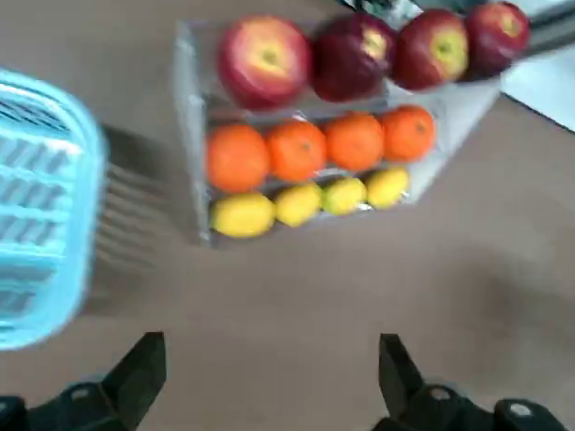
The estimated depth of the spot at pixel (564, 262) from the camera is 78.2 centimetres.
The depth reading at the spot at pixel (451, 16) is 31.3 centimetres.
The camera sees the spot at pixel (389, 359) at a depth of 11.8 centimetres.
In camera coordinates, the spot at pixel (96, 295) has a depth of 49.7 centimetres.
